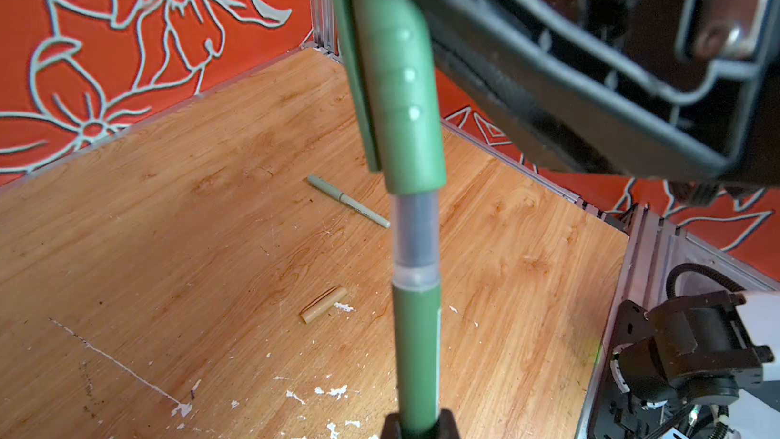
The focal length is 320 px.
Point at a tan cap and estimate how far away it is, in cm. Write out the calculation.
Position in the image: (323, 306)
Opposite edges: (302, 320), (344, 288)
Size in the image = √((344 - 302)² + (320 - 288)²) = 53 px
Physical size ≈ 6.0 cm
Distance from the camera = focal length · physical size / size in the image = 320 · 6.0 / 53 = 36.2 cm
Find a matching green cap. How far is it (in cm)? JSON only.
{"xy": [401, 85], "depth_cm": 6.0}
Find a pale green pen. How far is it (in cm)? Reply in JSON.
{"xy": [347, 200], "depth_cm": 47.0}
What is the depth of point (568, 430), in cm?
35.8
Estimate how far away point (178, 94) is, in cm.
54.1
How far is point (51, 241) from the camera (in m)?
0.371
